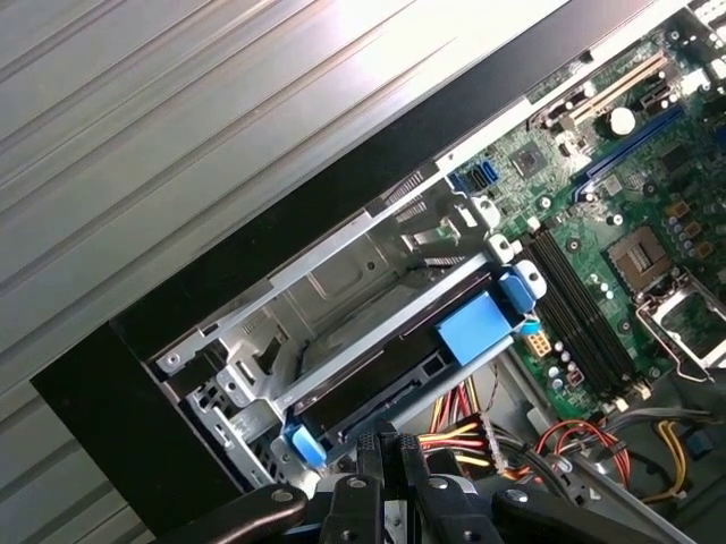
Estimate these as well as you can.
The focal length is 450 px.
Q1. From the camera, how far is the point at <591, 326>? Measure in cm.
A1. Roughly 32.9 cm

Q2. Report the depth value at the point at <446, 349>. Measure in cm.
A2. Roughly 18.6 cm

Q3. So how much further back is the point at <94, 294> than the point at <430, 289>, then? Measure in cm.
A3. Roughly 13.5 cm

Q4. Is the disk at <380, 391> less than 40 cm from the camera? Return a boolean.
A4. True

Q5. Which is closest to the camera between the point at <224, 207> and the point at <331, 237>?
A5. The point at <331, 237>

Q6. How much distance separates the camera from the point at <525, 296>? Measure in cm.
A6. Roughly 17.8 cm

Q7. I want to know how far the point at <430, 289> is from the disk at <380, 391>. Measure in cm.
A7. Roughly 4.7 cm

